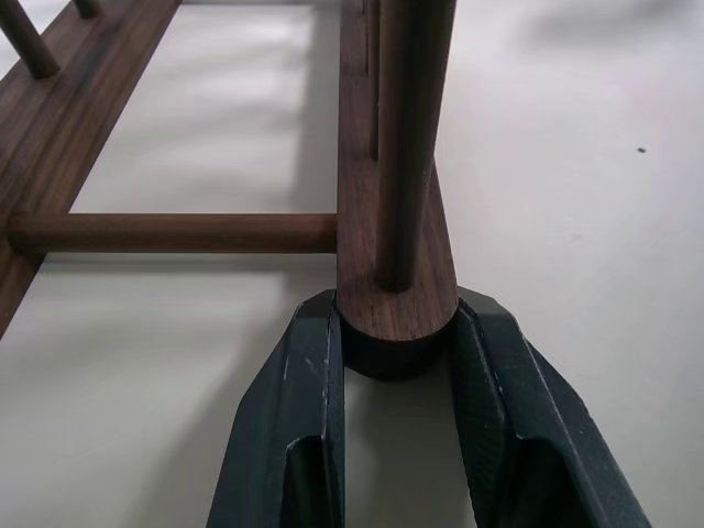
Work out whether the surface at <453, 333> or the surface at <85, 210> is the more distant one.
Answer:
the surface at <85, 210>
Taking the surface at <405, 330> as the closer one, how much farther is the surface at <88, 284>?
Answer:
~1.2 in
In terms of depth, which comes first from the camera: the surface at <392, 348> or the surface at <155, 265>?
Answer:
the surface at <392, 348>
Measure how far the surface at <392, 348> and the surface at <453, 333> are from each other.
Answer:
~0.6 in
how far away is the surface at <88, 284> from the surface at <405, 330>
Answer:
~3.2 in
